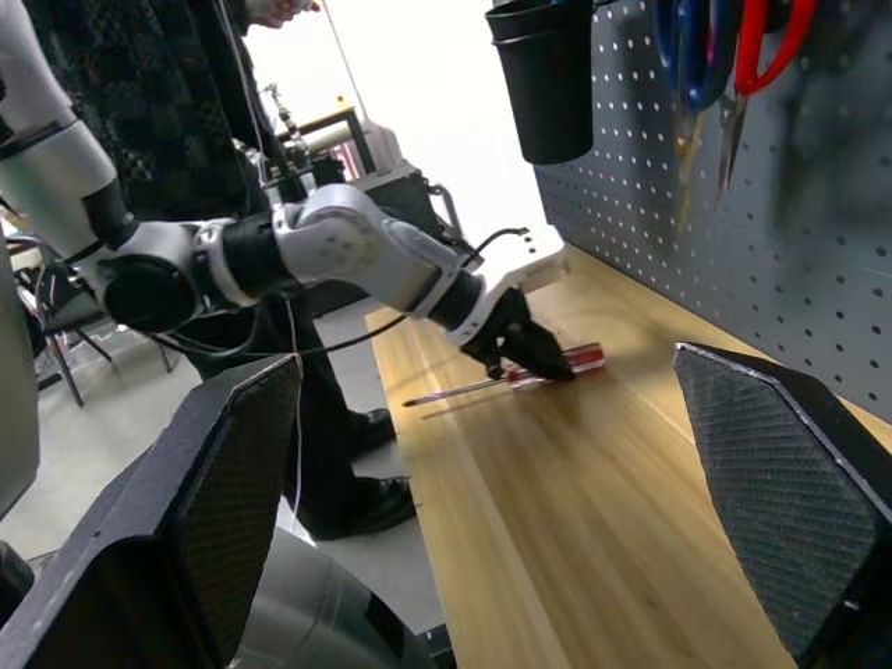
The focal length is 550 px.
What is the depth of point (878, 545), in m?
0.06
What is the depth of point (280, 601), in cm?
42.0
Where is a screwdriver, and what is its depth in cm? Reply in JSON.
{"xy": [587, 358], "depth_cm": 47.4}
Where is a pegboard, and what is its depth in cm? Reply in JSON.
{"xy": [785, 264], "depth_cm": 35.8}
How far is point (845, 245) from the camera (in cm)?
30.8
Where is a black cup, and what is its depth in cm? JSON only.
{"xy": [540, 38], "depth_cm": 39.8}
